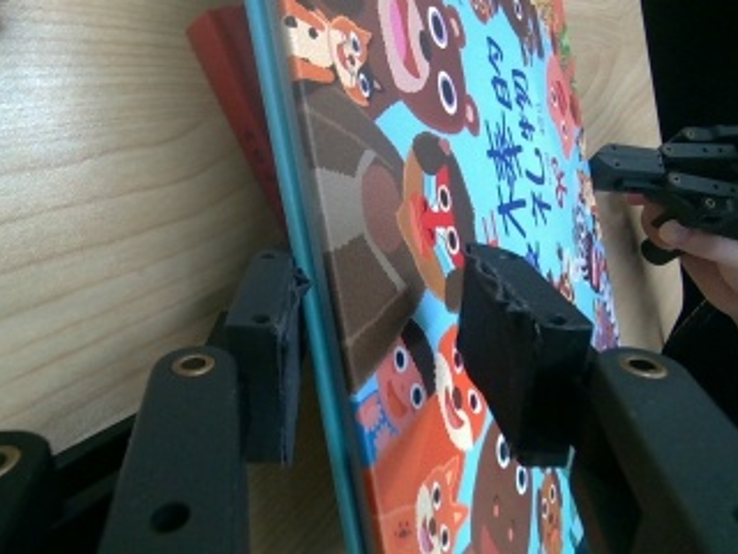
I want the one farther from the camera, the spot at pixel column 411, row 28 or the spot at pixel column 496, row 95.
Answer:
The spot at pixel column 496, row 95 is deeper.
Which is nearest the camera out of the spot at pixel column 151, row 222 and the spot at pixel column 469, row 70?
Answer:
The spot at pixel column 151, row 222, it seems.
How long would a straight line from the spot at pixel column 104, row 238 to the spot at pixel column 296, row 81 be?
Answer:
2.2 inches
